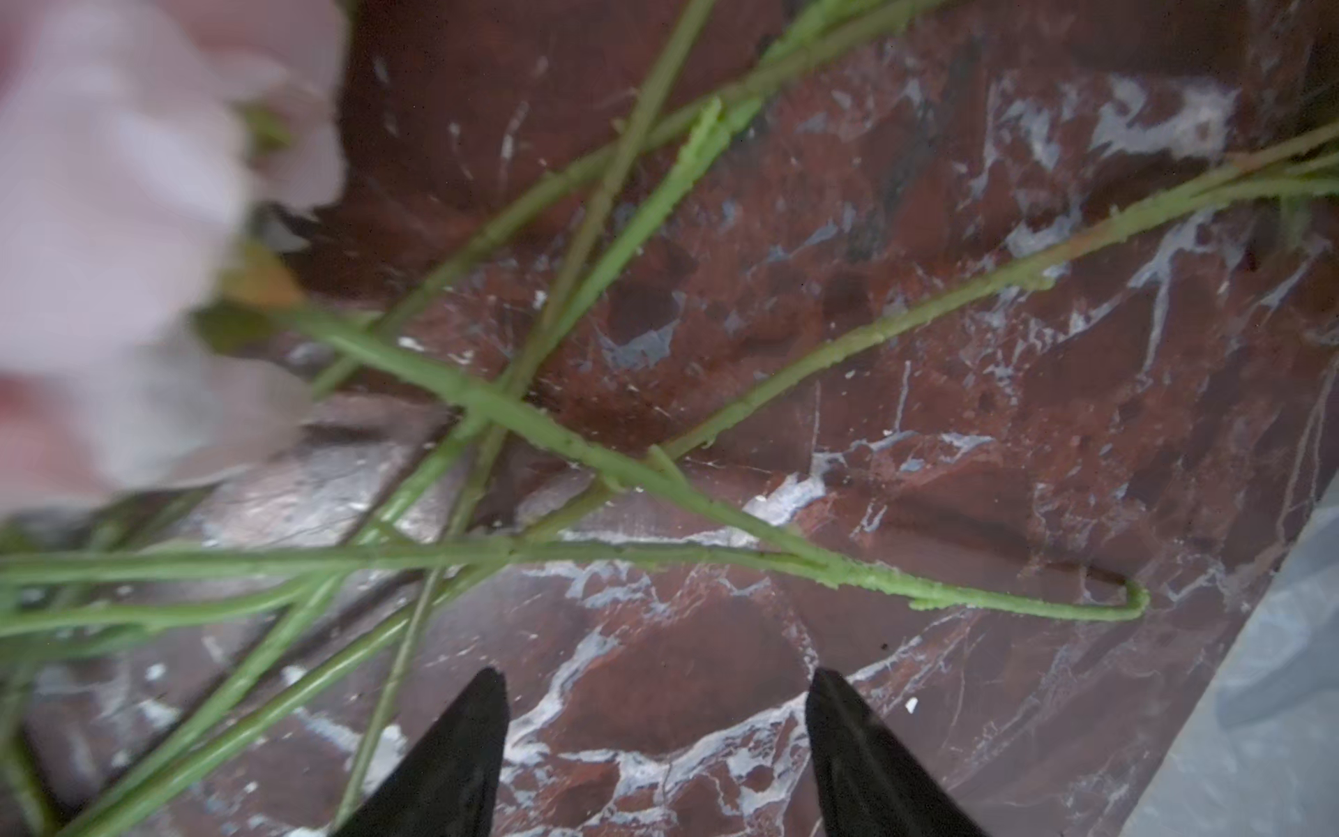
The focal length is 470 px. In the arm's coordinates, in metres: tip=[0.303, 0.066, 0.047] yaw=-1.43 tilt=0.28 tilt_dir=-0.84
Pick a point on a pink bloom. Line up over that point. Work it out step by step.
Pink bloom: pixel (132, 184)
Going straight down, the gripper lands at: (613, 568)
Error right in the image ≈ -0.050 m
Error up in the image ≈ 0.083 m
Image right, in the arm's axes = (cos(yaw), sin(yaw)) = (cos(-1.43), sin(-1.43)) = (0.140, -0.990)
Image up, in the arm's axes = (-sin(yaw), cos(yaw)) = (0.990, 0.140)
Move = error right · image right + error up · image up = -0.050 · (0.140, -0.990) + 0.083 · (0.990, 0.140) = (0.075, 0.061) m
Target = tip + move = (0.303, 0.066) + (0.075, 0.061) = (0.378, 0.127) m
Length of the move = √(0.075² + 0.061²) = 0.097 m
Lined up to begin with (within 0.02 m)? 0.097 ≥ 0.02, so no
